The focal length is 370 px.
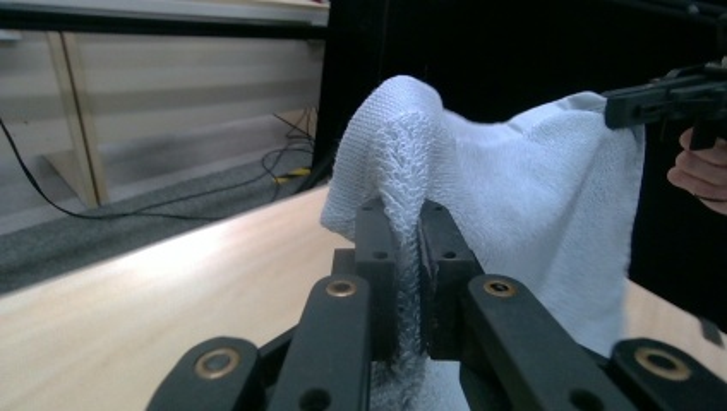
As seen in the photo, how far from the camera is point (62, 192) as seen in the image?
4.471 ft

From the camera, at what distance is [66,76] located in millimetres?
1106

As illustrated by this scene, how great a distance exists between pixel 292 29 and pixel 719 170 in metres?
1.289

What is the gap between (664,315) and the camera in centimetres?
49.8

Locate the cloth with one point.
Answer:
(479, 187)

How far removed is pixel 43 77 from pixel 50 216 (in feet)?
1.561

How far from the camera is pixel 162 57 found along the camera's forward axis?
1311 millimetres

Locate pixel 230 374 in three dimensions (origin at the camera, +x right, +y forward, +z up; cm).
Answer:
(-2.0, 5.5, -2.5)

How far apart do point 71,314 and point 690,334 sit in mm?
699

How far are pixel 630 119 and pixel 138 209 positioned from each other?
153.6 cm

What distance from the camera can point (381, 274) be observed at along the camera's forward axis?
8.0 centimetres

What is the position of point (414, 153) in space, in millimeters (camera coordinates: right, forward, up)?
(16, 116, 16)

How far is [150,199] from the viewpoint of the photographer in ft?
4.783

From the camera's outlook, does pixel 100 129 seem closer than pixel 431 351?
No

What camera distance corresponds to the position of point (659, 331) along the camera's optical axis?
47.0 cm

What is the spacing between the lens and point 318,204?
53.3 cm

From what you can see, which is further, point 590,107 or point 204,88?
point 204,88

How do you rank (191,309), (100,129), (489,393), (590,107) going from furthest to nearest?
(100,129) → (191,309) → (590,107) → (489,393)
